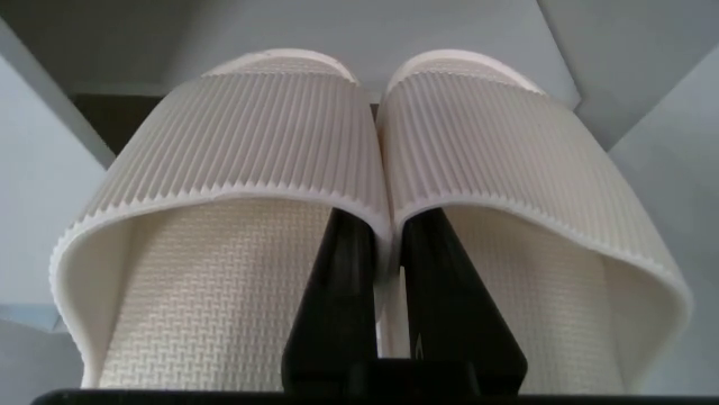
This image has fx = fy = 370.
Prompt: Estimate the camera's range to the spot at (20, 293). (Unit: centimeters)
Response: 26.3

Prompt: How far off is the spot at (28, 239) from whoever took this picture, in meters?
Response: 0.214

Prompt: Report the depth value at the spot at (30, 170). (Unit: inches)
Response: 6.9

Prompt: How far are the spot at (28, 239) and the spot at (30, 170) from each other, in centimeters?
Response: 6.6

